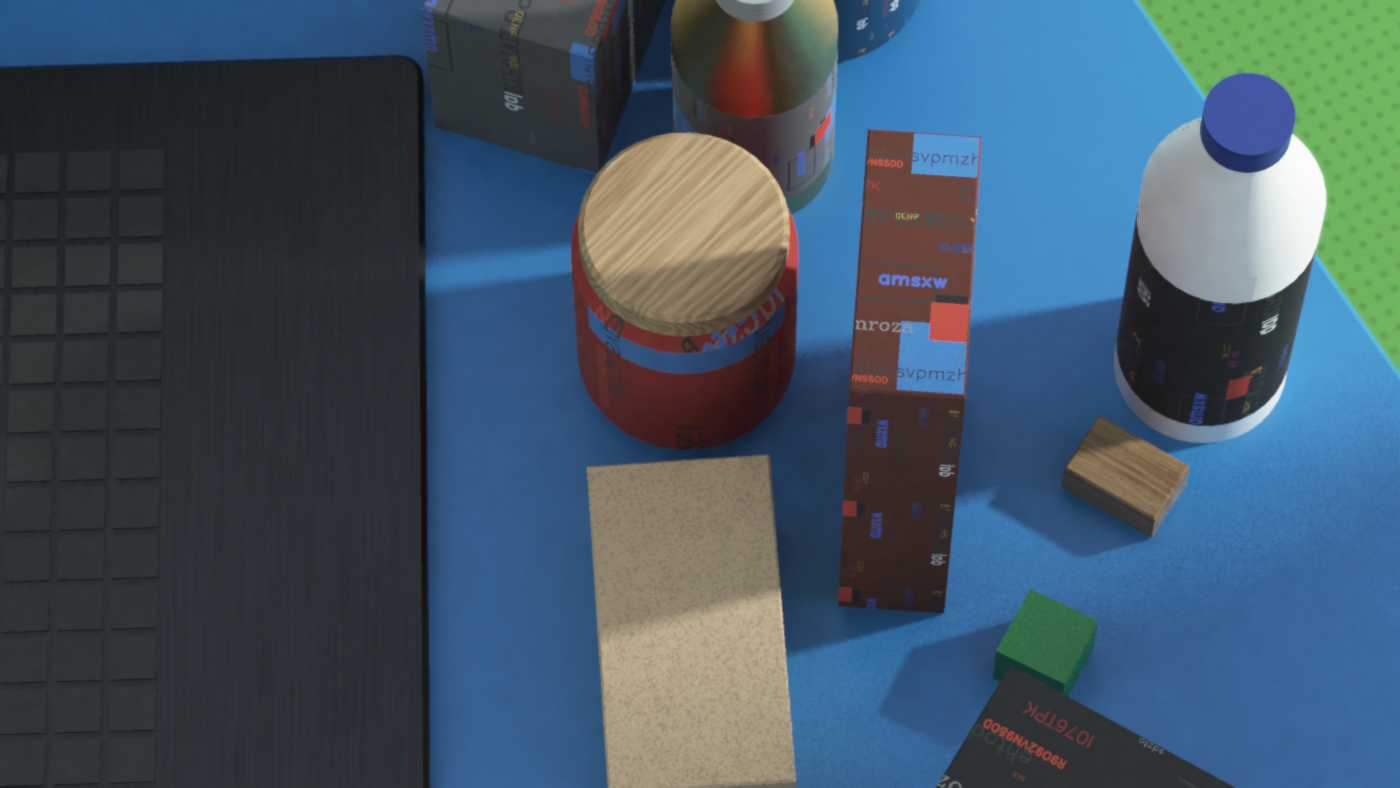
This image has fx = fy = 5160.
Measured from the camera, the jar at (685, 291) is 1.7 metres away.
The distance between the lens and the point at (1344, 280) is 2.8 metres.
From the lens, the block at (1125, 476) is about 1.8 metres away.
